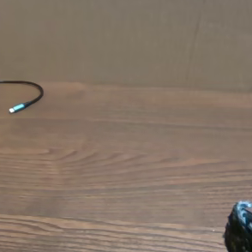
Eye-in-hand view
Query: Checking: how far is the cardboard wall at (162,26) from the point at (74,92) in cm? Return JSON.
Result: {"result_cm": 21.8}
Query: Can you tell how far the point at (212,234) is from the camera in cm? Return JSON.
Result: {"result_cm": 30.1}
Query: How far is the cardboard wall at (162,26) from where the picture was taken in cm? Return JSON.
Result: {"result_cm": 55.8}
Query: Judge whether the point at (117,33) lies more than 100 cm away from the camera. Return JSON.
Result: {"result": false}
